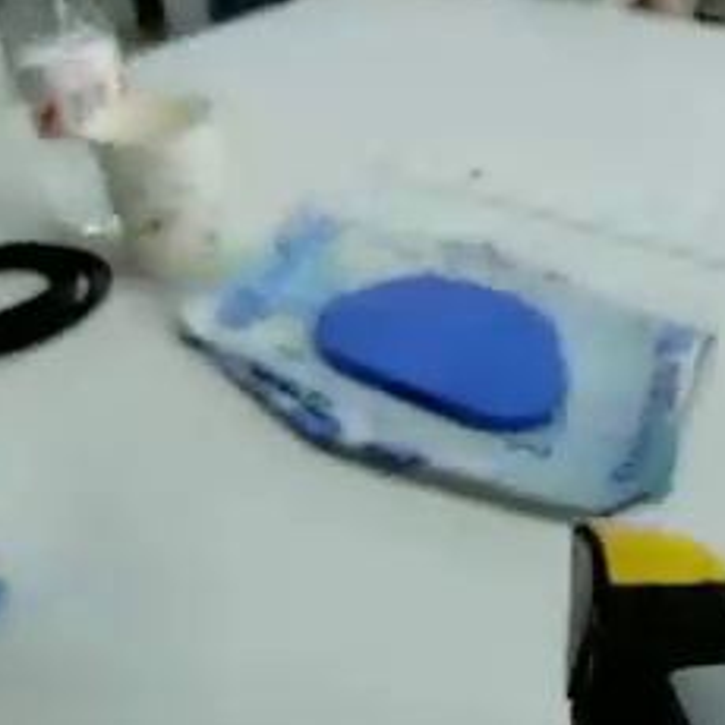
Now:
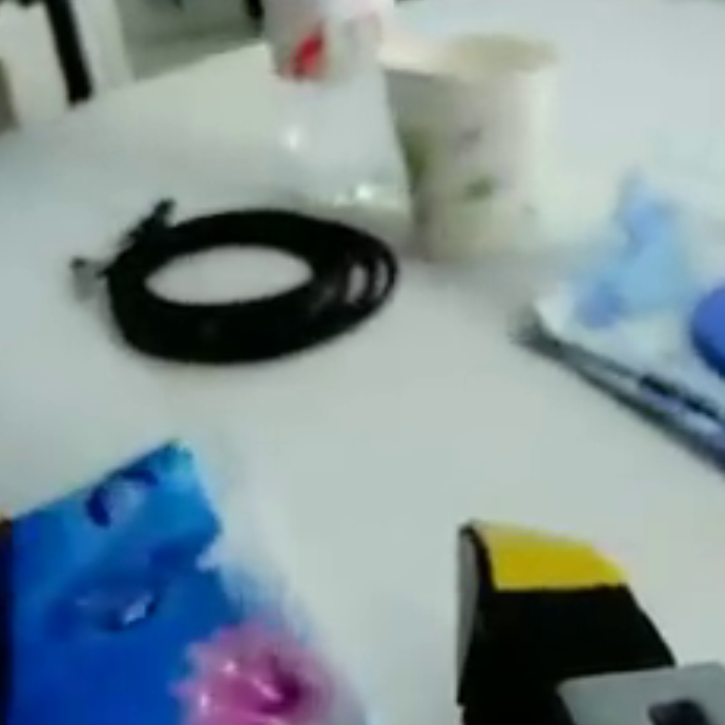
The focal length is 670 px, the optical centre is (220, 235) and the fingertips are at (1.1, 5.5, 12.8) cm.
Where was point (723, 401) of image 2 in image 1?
[312, 385]
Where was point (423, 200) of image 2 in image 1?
[127, 231]
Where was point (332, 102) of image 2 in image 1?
[67, 155]
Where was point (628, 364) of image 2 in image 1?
[244, 356]
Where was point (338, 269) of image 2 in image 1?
[69, 285]
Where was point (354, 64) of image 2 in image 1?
[80, 125]
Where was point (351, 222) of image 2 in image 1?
[87, 246]
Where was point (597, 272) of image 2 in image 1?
[244, 283]
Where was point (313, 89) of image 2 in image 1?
[55, 145]
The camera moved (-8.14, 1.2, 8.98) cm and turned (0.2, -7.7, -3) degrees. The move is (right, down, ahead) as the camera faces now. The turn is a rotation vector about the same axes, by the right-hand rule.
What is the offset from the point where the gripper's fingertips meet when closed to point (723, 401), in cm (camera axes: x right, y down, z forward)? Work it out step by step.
Match in image 1: (312, 385)
Lens distortion: too large to triangulate
Depth by eye ≈ 15.0 cm
Right of the camera ≈ 14.6 cm
Down from the camera ≈ 4.8 cm
Offset = (right, down, depth) - fingertips = (14.6, 4.8, 15.0) - (1.1, 5.5, 12.8) = (13.5, -0.7, 2.2) cm
Would the fingertips close on that exact spot? no
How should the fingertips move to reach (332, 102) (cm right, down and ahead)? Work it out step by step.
Match in image 1: (67, 155)
Lens distortion: small
With the camera's turn undone = (67, 155) rotated by (-0.2, 7.7, 3) degrees = (164, 154)
Shift in x = 164 - 332 = -168 px
Pixels from centre = 164 - 220 = -56 px
Depth = (focal length · move right - pixels from centre · move ahead) / shift = (670 · (-8.14) - (-56) · 8.98) / (-168) = (-5453.8 - (-502.88)) / (-168) = -4950.92 / (-168) = 29.5 cm
Right of the camera ≈ 5.1 cm
Down from the camera ≈ -6.0 cm
Offset = (right, down, depth) - fingertips = (5.1, -6.0, 29.5) - (1.1, 5.5, 12.8) = (4.0, -11.5, 16.7) cm
Would the fingertips close on that exact spot? no
